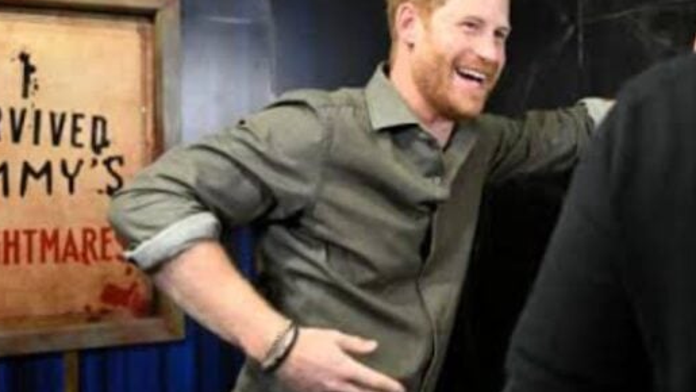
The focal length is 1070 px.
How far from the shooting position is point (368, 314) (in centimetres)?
194

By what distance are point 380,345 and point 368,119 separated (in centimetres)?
42

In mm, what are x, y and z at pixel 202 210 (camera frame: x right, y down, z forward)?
(-244, 25, 1827)

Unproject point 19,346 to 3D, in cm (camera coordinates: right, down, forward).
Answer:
(-71, 33, 238)

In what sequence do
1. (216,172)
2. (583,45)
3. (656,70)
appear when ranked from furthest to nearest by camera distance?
(583,45), (216,172), (656,70)

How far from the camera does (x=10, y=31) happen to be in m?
2.39

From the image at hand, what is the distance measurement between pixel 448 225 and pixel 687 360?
119 cm

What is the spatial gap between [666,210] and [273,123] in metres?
1.16

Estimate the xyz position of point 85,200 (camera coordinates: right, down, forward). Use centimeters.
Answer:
(-59, 1, 247)

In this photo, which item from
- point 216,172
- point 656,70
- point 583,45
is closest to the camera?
point 656,70

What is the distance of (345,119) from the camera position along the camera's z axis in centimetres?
197

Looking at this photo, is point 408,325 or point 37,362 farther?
point 37,362

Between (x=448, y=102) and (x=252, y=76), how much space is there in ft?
2.38

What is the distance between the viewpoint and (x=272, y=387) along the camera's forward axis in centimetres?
194

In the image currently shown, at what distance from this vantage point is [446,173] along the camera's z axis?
203 cm

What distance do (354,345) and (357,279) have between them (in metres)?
0.29

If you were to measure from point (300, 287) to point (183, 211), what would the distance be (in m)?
0.28

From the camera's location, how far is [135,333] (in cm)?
251

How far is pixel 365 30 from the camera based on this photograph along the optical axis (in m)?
2.68

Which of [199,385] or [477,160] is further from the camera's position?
[199,385]

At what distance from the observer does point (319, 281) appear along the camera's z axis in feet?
6.38

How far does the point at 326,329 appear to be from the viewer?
6.29 feet

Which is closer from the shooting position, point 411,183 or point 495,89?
point 411,183
